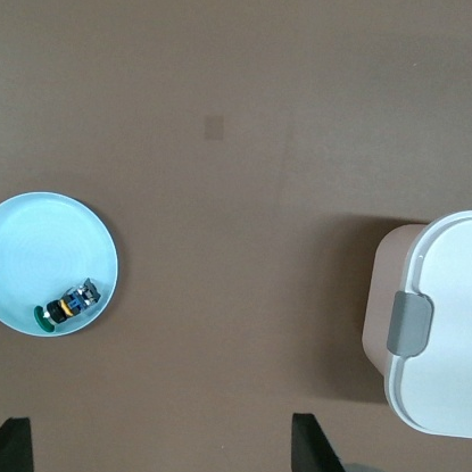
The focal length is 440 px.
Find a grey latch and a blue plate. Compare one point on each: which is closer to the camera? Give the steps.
Grey latch: at (412, 312), depth: about 42.9 cm
Blue plate: at (41, 241), depth: about 56.7 cm
Depths: 42.9 < 56.7
Answer: grey latch
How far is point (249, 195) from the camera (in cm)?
56.5
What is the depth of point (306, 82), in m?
0.546
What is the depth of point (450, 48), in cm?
54.4
